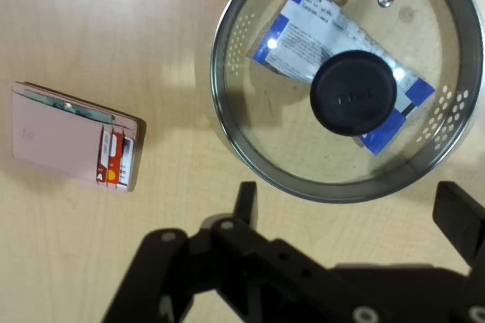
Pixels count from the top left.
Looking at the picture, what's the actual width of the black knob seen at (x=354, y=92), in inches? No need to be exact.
2
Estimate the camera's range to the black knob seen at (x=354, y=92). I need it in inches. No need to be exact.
8
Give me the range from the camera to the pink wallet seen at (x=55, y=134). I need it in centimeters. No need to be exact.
30
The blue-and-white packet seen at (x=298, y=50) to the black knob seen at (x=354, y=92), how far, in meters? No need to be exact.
0.08
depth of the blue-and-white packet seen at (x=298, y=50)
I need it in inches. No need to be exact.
10
